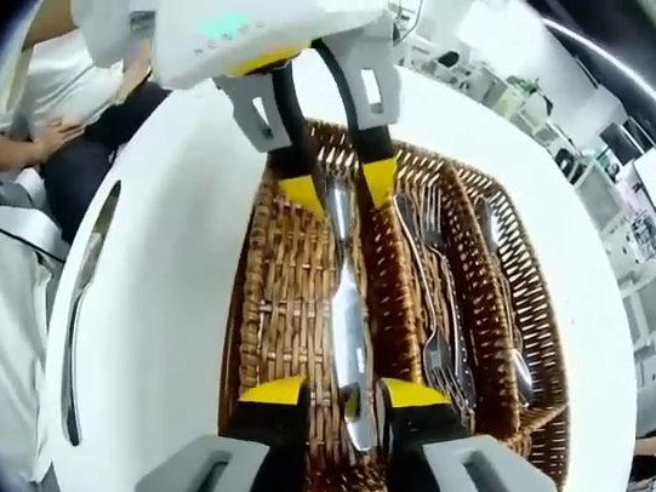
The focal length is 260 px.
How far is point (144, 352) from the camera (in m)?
0.13
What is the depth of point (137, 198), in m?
0.17
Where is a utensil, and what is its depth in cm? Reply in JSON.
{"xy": [353, 362], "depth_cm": 15.9}
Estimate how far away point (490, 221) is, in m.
0.24
